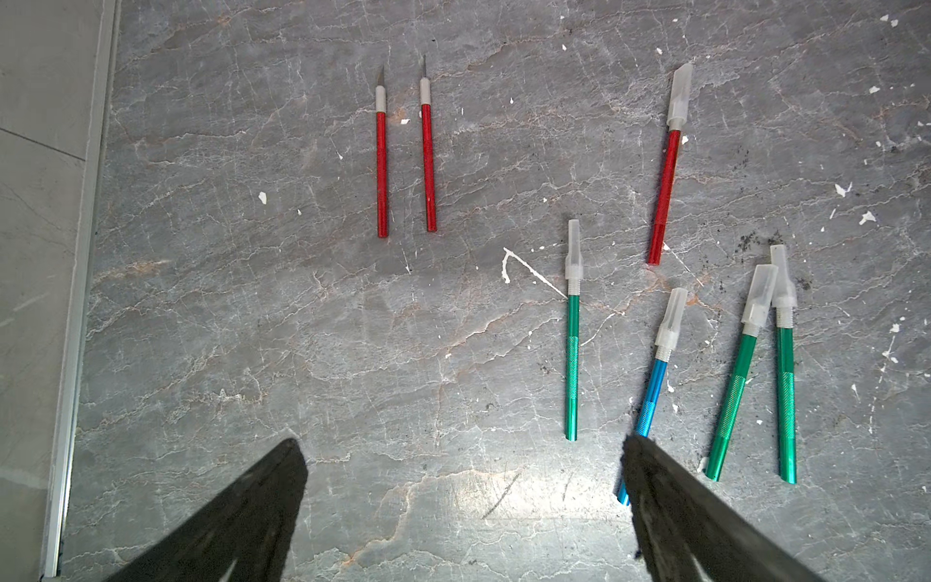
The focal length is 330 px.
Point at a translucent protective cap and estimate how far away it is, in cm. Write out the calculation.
Pixel: (677, 118)
Edges: (675, 129), (683, 64)
Apparent span = √((683 - 675)² + (129 - 64)²) = 65 px
Actual span ≈ 4.9 cm
Depth = focal length × actual span / apparent span = 330 × 4.9 / 65 = 24.9 cm
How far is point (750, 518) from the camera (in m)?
0.22
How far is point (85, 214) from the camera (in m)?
0.28
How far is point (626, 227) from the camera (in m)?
0.24
